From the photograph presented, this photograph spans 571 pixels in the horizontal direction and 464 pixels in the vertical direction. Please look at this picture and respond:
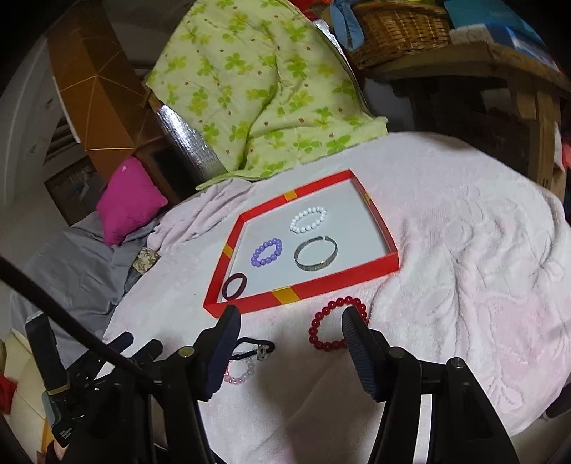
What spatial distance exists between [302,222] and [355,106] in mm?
724

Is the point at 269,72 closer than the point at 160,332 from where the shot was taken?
No

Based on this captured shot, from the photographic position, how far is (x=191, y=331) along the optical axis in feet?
1.055

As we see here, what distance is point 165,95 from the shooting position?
77.5 cm

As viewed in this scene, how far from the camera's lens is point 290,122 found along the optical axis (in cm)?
79.1

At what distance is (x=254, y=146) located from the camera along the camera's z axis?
899mm

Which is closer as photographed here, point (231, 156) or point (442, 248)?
point (442, 248)

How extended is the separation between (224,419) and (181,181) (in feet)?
3.904

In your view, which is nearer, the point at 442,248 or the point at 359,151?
the point at 442,248

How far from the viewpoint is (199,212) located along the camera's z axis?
696mm

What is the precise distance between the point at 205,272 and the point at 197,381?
0.405 meters

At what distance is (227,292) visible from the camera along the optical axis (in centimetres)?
33.4

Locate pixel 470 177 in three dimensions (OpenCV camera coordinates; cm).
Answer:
(32.8, -13.5, 28.0)

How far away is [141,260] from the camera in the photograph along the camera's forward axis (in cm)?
71.5

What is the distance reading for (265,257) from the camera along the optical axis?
357mm

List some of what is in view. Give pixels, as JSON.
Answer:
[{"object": "red bead bracelet", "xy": [335, 328]}]

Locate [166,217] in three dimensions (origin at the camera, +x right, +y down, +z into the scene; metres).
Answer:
(-0.515, -0.142, 0.808)

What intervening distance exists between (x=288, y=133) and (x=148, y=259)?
752 millimetres
